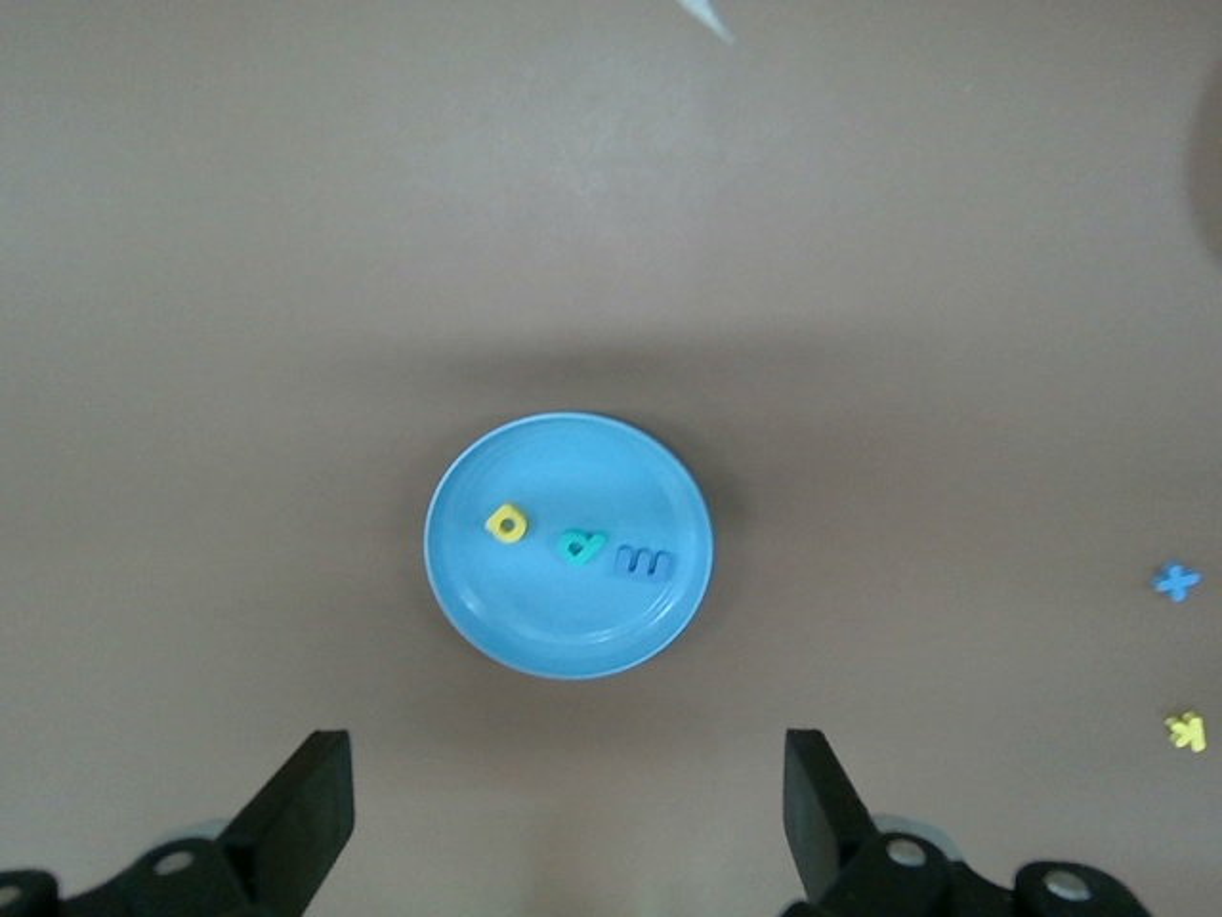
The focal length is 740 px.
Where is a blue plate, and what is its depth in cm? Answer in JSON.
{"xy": [566, 530], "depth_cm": 52.4}
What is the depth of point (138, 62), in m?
0.44
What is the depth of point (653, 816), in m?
0.60
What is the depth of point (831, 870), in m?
0.12
